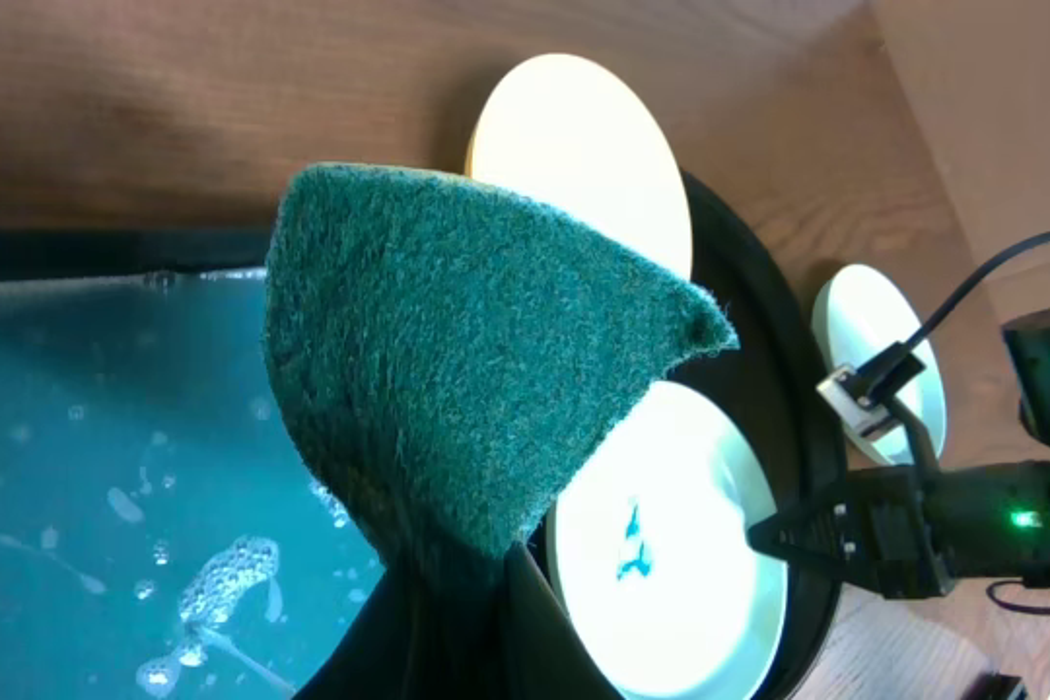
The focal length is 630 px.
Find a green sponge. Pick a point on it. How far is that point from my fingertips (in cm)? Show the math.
Where the fingertips would meet: pixel (456, 574), depth ≈ 9.5 cm
Green sponge: pixel (477, 333), depth ≈ 8.7 cm
Forward = object depth − fingertip depth = 8.7 − 9.5 = -0.8 cm
Right of the fingertips ≈ 0.3 cm
Down from the fingertips ≈ -3.6 cm
Straight-line distance = √(forward² + right² + down²) = √((-0.8)² + 0.3² + (-3.6)²) = 3.7 cm
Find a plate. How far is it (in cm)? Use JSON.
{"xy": [566, 144], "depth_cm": 39.9}
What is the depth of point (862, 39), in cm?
78.5
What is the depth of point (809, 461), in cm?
47.3
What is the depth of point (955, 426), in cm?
62.9
